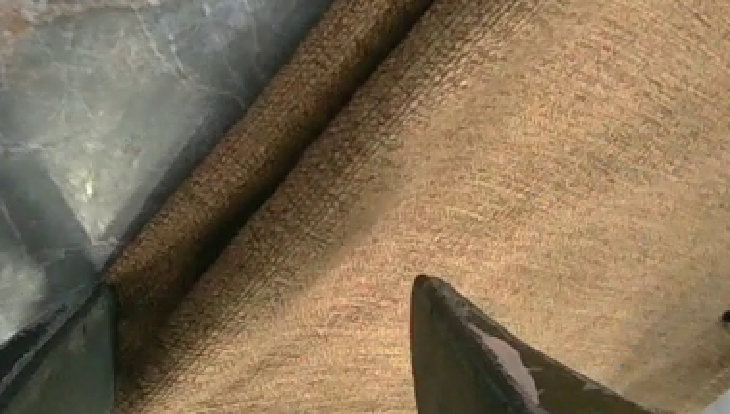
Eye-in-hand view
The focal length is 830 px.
d_depth(the point at x=727, y=326, the point at x=37, y=270) ... 0.147 metres
the point at x=43, y=239 z distance from camera ... 0.130 metres
depth order the point at x=615, y=384 vs the point at x=447, y=124 - farther ... The point at x=615, y=384
